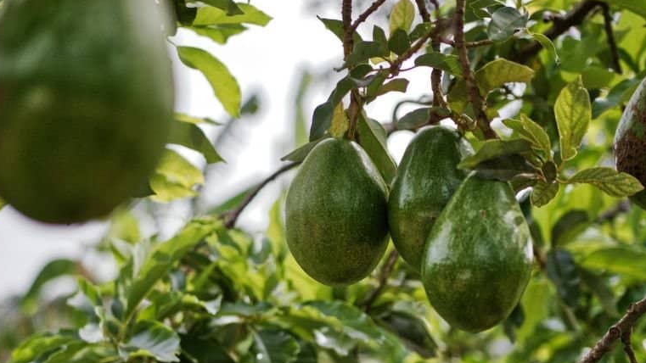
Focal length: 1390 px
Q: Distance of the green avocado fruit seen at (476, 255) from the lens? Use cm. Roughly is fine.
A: 107 cm
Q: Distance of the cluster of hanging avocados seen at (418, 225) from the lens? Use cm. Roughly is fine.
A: 114 cm
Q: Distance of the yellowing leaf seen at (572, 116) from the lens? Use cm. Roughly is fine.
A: 117 cm
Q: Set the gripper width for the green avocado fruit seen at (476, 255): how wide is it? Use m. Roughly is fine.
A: 0.08 m
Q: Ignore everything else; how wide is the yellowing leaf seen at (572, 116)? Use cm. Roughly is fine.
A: 3 cm
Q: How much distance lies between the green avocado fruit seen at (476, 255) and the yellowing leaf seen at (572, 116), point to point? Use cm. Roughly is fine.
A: 18 cm
